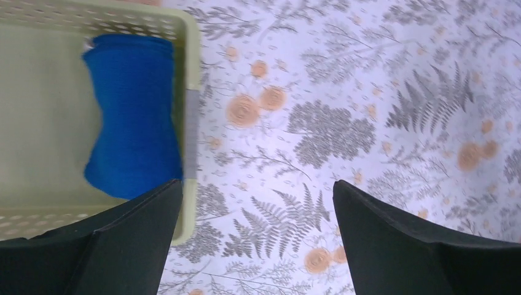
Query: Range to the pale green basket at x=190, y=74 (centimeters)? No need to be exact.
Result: 23 centimeters
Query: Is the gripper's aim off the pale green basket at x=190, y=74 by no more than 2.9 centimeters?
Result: nope
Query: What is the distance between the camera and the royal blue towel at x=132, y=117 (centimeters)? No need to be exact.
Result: 24 centimeters
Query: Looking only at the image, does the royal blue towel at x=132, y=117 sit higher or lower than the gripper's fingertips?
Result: higher
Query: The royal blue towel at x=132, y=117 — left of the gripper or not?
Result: yep
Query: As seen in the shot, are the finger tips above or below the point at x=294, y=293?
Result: above
